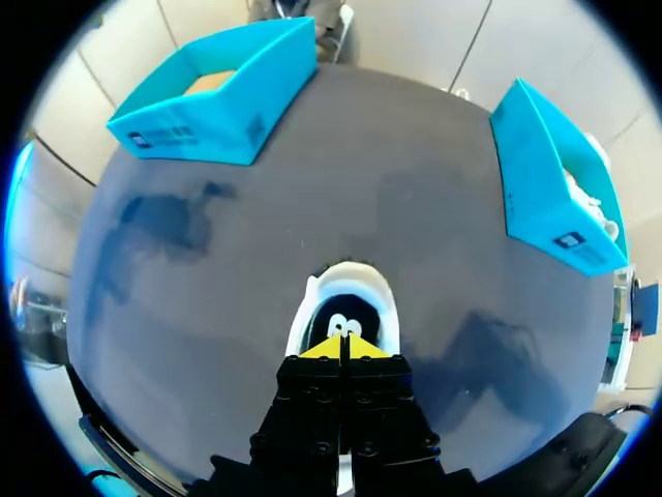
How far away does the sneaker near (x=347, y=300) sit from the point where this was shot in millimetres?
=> About 151 millimeters from the camera.
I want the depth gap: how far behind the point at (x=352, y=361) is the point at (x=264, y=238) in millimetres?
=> Around 177 millimeters, I think.
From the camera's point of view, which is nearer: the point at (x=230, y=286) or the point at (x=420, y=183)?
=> I'd say the point at (x=230, y=286).
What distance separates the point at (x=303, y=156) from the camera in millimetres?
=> I'd estimate 289 millimeters.
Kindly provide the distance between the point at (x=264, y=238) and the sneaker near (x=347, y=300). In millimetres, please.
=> The distance is about 158 millimeters.
